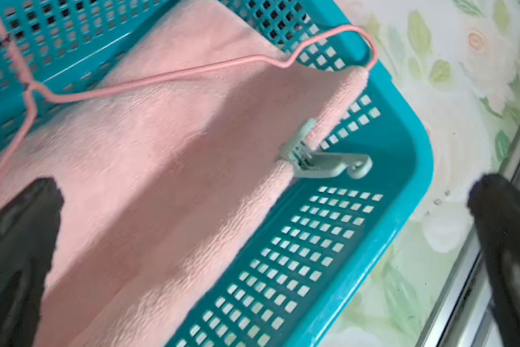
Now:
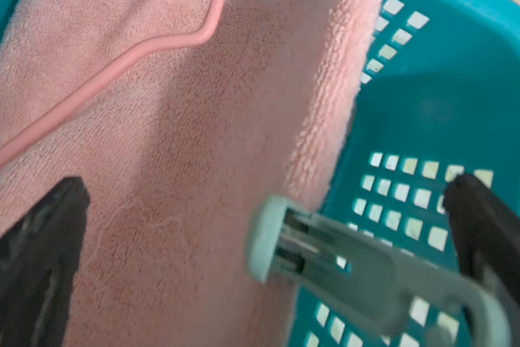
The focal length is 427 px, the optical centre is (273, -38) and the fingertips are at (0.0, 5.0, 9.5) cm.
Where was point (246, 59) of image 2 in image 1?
[281, 94]
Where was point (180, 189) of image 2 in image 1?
[228, 139]
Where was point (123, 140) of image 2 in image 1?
[206, 103]
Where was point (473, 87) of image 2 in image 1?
[388, 161]
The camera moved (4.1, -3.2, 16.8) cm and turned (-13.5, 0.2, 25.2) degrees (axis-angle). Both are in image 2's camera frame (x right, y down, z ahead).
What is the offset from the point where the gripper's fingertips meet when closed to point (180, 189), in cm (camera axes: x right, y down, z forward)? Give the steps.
Same point in image 1: (228, 139)
Lens distortion: small
Without the rotation = (228, 139) rotated by (13.5, -0.2, -25.2) degrees = (283, 35)
Disparity in y = 35 − 189 = -154 px
Pixels from centre = 35 − (-38) = 73 px
Depth = (focal length × move down − pixels from centre × move ahead) / disparity = (427 × (-3.2) − 73 × 16.8) / (-154) = (-1366.4 − 1226.4) / (-154) = -2592.8 / (-154) = 16.8 cm
Right of the camera ≈ -3.7 cm
Down from the camera ≈ 8.4 cm
Offset = (right, down, depth) − fingertips = (-3.7, 8.4, 16.8) − (0.0, 5.0, 9.5) = (-3.7, 3.4, 7.3) cm
If I closed now, would that point be between the fingertips? no
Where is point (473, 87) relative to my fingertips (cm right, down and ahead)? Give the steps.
Same point in image 1: (388, 161)
Lens distortion: small, but non-square pixels can throw off triangulation
Estimated depth ≈ 16.5 cm
Right of the camera ≈ 7.8 cm
Down from the camera ≈ 4.5 cm
Offset = (right, down, depth) − fingertips = (7.8, 4.5, 16.5) − (0.0, 5.0, 9.5) = (7.8, -0.5, 7.0) cm
If I closed now, would that point be between the fingertips? no
